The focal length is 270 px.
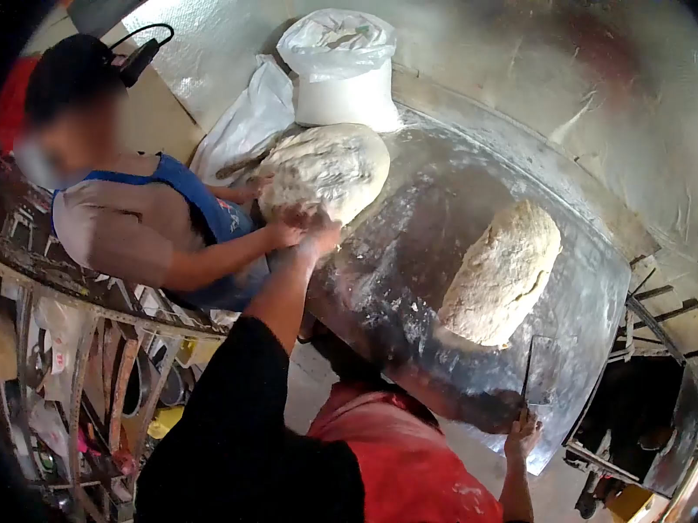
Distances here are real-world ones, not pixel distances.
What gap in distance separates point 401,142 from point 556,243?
58.6 centimetres

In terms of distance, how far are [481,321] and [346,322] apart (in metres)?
0.330

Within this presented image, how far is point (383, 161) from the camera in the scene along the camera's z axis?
2.464 feet

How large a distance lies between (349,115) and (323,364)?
44.14 inches

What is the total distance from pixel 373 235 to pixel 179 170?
52.8 centimetres

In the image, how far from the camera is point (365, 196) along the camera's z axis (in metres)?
0.717

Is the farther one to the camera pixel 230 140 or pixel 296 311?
pixel 230 140

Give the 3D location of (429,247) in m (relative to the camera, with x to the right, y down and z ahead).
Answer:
(0.213, -0.038, 0.689)

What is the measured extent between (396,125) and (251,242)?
0.649m

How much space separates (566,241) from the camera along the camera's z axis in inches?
24.82

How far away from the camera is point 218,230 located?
1.734 feet

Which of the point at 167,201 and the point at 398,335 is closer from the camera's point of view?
the point at 167,201

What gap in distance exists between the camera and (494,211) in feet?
2.305

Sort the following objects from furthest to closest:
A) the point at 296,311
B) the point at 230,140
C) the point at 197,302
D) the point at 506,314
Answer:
the point at 230,140 → the point at 197,302 → the point at 506,314 → the point at 296,311

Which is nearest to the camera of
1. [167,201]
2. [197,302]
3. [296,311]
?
[296,311]

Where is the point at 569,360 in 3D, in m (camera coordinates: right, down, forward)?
(0.600, 0.273, 0.512)

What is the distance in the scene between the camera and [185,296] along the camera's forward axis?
0.551 m

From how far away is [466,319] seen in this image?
1.677ft

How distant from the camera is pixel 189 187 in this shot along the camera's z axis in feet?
1.550

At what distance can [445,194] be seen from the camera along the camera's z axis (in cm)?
73.1

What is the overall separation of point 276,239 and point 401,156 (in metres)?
0.499

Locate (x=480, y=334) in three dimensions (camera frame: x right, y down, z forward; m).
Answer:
(0.274, 0.155, 0.501)

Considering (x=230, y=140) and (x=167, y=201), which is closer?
(x=167, y=201)
